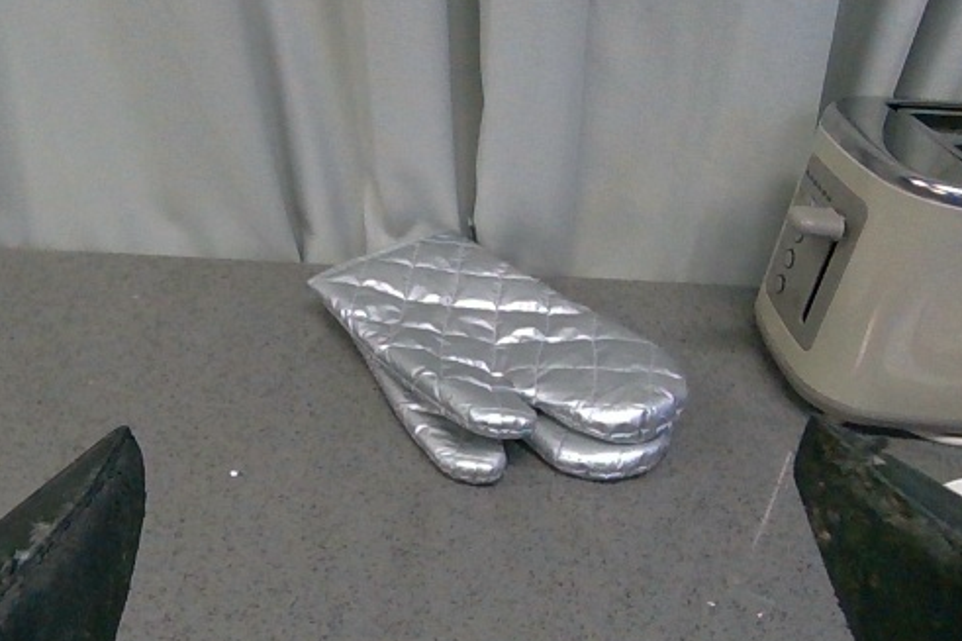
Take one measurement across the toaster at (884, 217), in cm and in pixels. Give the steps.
Real span: about 22.6 cm
Edges: (884, 100), (884, 426)
Span in pixels = 426 - 100 = 326 px
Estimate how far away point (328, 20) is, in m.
0.602
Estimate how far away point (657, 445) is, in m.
0.489
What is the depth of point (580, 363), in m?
0.523
